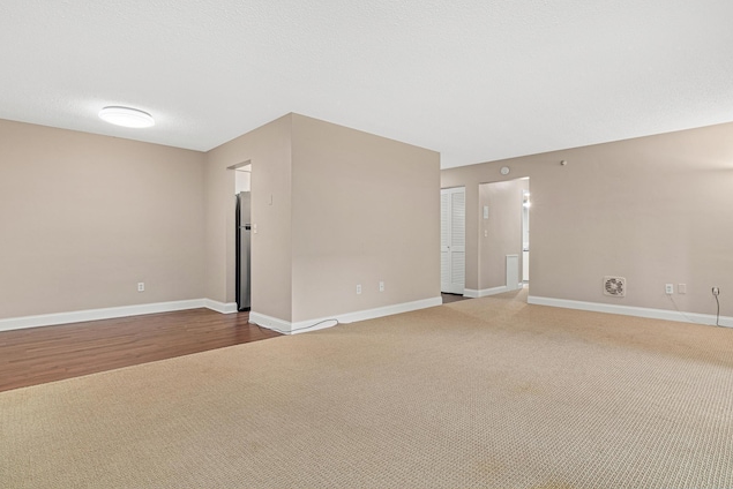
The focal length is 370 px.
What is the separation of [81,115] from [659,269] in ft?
24.2

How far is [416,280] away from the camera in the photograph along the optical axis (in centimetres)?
551

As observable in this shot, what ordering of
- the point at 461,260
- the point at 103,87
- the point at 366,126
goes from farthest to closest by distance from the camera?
1. the point at 461,260
2. the point at 366,126
3. the point at 103,87

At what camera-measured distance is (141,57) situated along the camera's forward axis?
2790mm

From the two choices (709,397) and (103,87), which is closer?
(709,397)

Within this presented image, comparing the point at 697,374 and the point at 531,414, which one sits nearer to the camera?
the point at 531,414

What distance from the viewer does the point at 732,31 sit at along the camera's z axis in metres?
2.48

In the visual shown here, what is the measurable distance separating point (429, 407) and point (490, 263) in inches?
208

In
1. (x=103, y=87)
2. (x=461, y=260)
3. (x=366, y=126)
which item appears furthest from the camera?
(x=461, y=260)

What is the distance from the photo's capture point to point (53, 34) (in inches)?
97.6

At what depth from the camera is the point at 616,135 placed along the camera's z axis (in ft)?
16.1

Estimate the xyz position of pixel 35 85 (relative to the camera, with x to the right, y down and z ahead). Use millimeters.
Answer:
(-3019, -1447, 3329)

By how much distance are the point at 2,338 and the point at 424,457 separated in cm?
473

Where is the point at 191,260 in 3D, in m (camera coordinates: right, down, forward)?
(-2.76, 0.25, 5.75)

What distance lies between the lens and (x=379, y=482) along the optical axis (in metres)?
1.53

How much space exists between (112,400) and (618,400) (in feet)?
10.5

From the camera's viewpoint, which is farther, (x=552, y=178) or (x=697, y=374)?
(x=552, y=178)

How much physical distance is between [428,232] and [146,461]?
4677mm

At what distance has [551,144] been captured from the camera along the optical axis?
17.8ft

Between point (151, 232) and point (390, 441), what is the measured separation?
4983mm

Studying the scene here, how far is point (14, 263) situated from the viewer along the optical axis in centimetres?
435

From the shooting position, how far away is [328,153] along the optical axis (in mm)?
4380

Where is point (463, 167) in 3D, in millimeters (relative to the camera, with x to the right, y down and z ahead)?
(1873, -1482, 7067)
